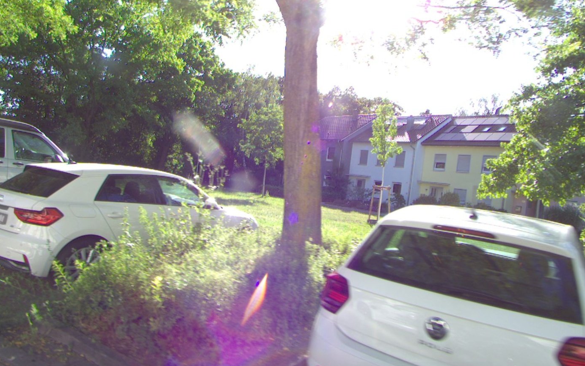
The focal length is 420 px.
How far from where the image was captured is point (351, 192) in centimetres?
3595

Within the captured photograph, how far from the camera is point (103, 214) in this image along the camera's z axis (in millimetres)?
4744

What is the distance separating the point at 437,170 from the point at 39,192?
35578 mm

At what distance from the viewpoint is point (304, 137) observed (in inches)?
207

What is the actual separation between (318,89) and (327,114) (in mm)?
50220

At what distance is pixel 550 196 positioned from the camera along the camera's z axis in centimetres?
1239

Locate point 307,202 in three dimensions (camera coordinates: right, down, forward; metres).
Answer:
(0.19, 0.24, 5.27)

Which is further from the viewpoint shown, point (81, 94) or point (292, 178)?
point (81, 94)

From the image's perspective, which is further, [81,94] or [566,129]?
[81,94]

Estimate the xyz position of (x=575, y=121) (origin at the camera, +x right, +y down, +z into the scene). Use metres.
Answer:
(9.21, -1.91, 13.66)

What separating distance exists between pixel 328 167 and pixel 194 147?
15.1 m

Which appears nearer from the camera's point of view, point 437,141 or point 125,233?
point 125,233

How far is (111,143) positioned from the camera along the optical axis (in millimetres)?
42741

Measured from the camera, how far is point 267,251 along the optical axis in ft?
16.7

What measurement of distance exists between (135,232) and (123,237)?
0.21 m

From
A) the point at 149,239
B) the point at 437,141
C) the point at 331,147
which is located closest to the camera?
the point at 149,239

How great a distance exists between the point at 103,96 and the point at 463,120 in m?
31.2

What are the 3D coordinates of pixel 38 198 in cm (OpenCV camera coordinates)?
(-266, 16, 438)

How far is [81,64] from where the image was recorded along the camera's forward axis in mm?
30460

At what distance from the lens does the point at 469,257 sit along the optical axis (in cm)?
249

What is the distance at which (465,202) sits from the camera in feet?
113

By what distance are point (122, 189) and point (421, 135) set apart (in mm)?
35093

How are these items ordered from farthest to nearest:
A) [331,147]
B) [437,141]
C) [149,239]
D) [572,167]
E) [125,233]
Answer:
[331,147]
[437,141]
[572,167]
[149,239]
[125,233]
